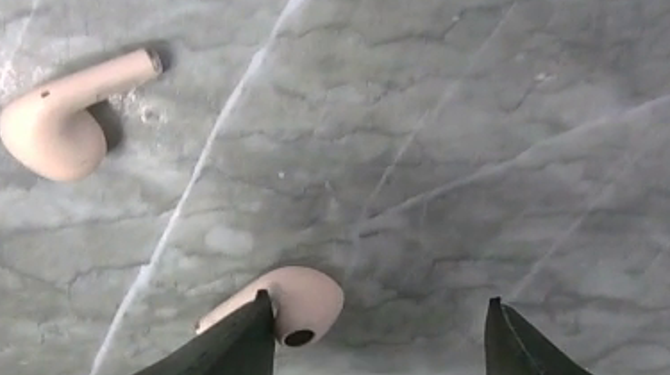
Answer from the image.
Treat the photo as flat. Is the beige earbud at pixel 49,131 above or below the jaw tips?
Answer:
Above
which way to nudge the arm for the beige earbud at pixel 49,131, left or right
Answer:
Left
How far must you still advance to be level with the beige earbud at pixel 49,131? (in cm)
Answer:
Approximately 1.2 cm
